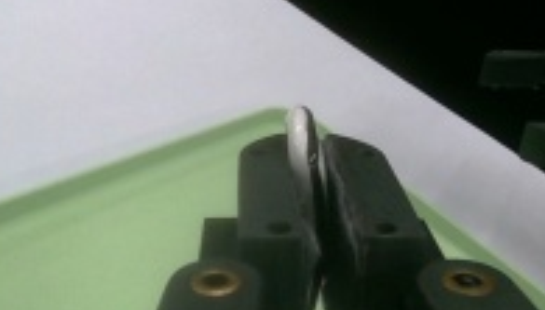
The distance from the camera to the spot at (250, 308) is 7 centimetres.
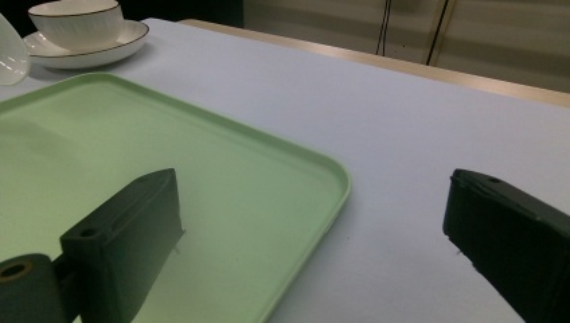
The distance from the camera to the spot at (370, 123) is 30 centimetres.
